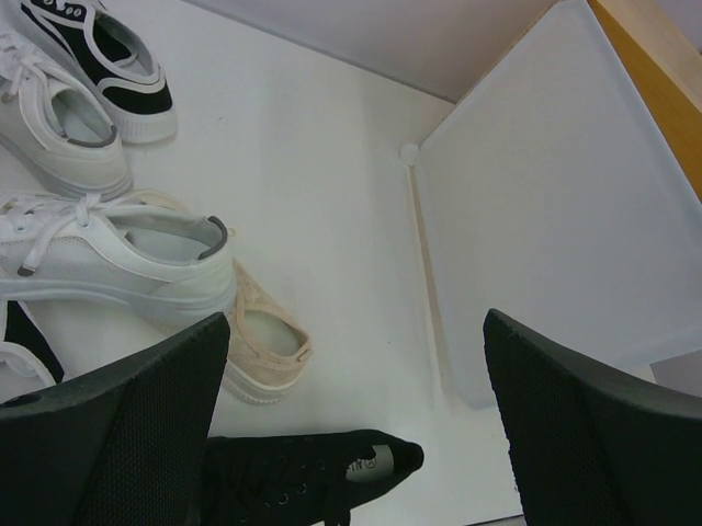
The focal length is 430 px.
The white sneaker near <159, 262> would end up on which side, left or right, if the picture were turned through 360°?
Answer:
left
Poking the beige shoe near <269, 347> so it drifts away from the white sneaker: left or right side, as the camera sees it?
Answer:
left
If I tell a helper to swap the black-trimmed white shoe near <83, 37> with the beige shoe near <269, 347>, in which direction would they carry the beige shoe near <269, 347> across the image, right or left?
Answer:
left
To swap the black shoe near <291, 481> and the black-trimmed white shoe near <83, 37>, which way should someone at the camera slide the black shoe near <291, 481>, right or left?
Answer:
left
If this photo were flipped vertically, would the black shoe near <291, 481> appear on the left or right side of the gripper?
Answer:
left
